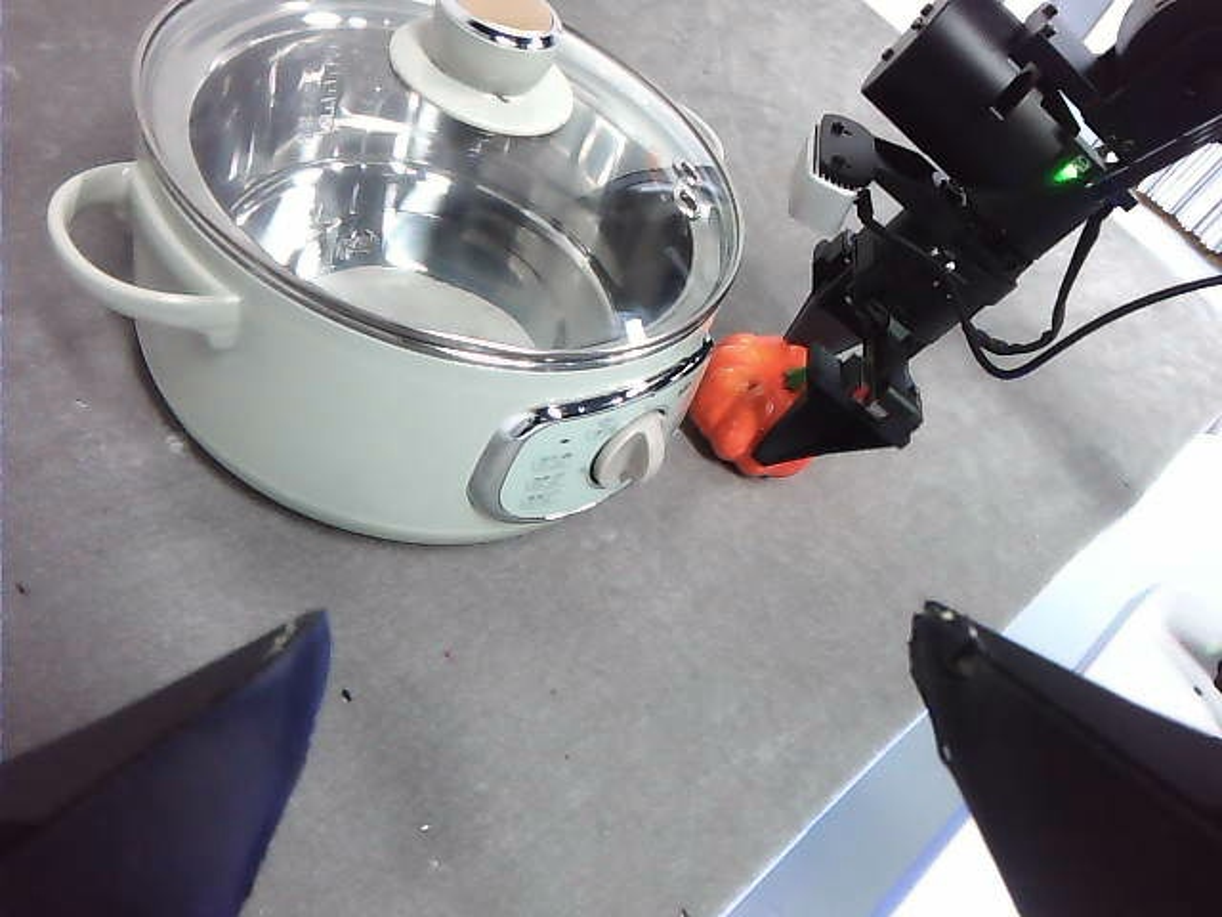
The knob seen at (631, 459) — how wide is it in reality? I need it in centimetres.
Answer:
4 cm.
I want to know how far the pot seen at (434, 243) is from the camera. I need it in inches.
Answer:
18 in.
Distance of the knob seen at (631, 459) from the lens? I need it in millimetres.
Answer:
350 mm.
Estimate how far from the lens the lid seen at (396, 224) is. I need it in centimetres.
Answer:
46 cm.
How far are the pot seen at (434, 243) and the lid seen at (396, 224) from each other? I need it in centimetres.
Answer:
2 cm.
